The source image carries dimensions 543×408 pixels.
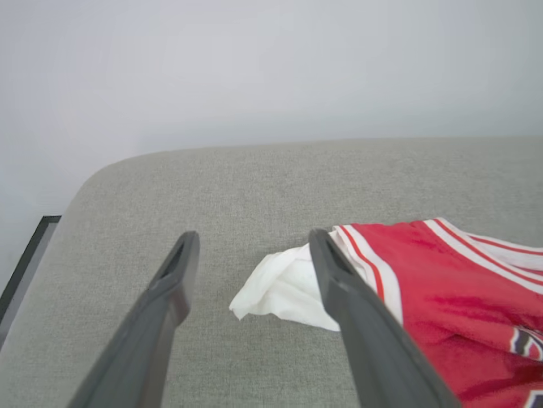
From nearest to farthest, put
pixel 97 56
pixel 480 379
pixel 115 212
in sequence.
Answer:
pixel 480 379 < pixel 115 212 < pixel 97 56

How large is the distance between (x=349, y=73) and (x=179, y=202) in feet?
1.034

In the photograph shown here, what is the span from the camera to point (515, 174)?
1.098ft

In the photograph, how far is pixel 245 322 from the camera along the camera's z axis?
0.226m

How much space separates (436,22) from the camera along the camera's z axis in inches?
14.25

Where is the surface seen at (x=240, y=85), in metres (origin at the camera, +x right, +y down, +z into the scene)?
(-0.050, -0.189, 0.435)

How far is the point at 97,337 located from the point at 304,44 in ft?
1.383

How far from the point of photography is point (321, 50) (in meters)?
0.392

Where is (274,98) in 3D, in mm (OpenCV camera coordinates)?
(5, -173, 451)

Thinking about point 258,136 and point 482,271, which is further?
point 258,136

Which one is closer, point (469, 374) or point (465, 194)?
point (469, 374)

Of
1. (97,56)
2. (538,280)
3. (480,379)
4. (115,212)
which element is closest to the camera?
(480,379)

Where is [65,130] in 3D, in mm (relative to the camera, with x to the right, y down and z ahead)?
(-409, -146, 513)

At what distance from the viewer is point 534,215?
29.1 centimetres

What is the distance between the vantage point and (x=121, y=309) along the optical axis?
236mm

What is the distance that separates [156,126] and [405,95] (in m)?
0.433

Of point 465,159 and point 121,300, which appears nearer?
point 121,300

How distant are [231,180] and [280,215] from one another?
0.080 metres

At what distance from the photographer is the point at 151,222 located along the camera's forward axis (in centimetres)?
29.4

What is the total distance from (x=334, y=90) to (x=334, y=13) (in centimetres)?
11.0

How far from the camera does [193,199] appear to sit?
0.313m

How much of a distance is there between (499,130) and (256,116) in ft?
1.399

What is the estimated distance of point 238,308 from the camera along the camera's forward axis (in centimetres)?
22.0
